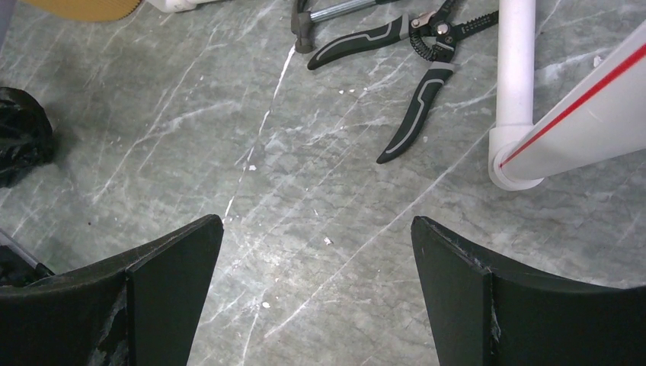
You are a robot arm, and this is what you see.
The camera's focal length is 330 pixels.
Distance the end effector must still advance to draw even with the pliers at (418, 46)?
202 millimetres.
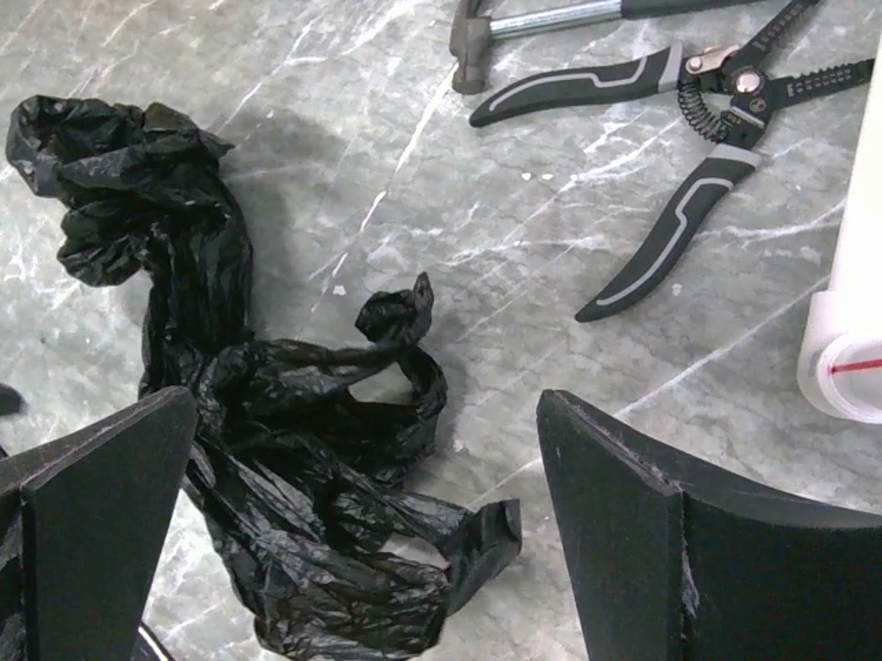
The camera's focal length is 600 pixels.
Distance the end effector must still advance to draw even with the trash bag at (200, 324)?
138 millimetres.
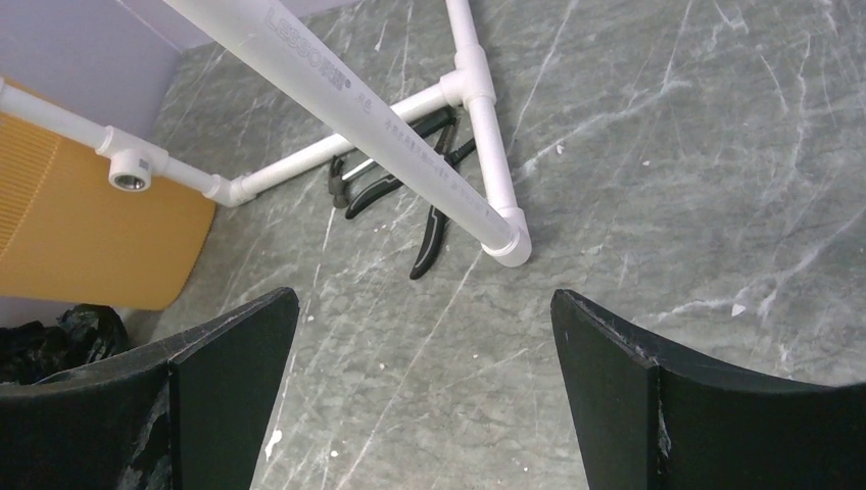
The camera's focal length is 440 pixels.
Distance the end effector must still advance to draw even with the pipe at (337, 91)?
82 millimetres.
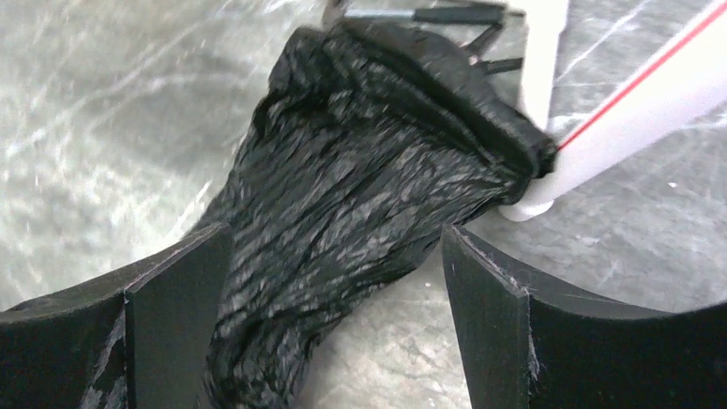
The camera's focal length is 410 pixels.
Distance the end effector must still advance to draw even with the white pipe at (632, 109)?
34 millimetres.
